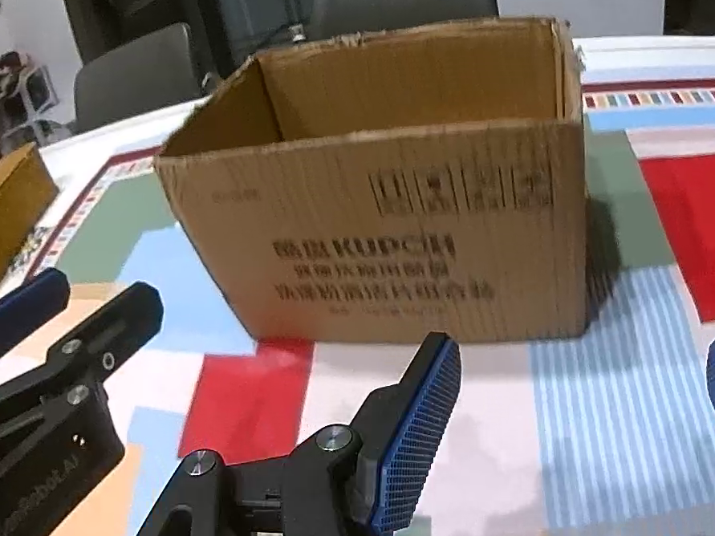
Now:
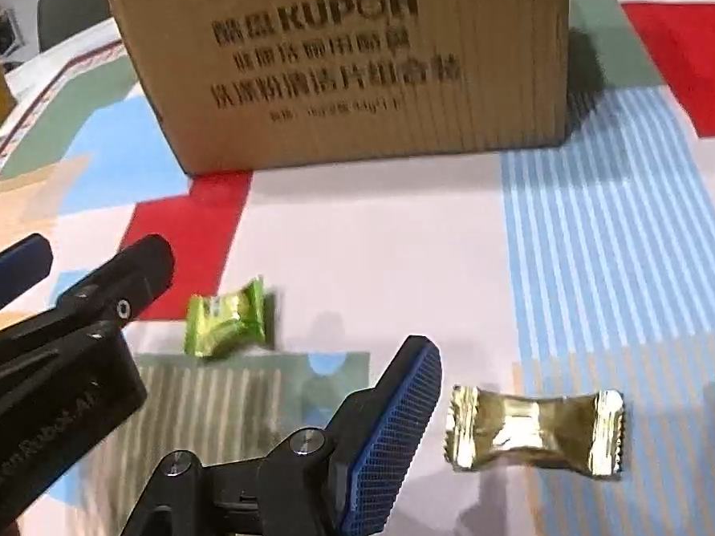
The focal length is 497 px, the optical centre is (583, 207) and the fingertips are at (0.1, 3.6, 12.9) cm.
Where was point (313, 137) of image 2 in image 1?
[368, 327]
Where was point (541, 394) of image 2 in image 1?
out of view
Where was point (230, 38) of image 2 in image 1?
[290, 253]
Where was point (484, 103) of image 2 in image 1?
[515, 313]
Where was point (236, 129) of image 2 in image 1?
[298, 314]
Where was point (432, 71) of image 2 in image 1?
[470, 292]
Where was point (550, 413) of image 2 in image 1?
out of view
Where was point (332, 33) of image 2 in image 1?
[381, 261]
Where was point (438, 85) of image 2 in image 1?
[476, 302]
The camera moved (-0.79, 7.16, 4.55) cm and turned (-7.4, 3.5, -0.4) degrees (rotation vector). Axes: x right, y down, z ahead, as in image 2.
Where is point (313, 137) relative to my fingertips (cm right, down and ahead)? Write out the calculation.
In image 1: (368, 327)
Lens distortion: too large to triangulate
Estimated depth: about 22.3 cm
Right of the camera: about -13.7 cm
Down from the camera: about -3.5 cm
From the fingertips = (right, down, depth) - fingertips = (-13.7, -3.5, 22.3) - (0.1, 3.6, 12.9) = (-13.8, -7.1, 9.4) cm
Between the fingers? no
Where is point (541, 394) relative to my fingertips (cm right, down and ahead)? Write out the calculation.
In image 1: out of view, so can't triangulate
Estimated depth: about 16.7 cm
Right of the camera: about -1.5 cm
Down from the camera: about 6.7 cm
From the fingertips = (right, down, depth) - fingertips = (-1.5, 6.7, 16.7) - (0.1, 3.6, 12.9) = (-1.6, 3.1, 3.8) cm
Between the fingers? no
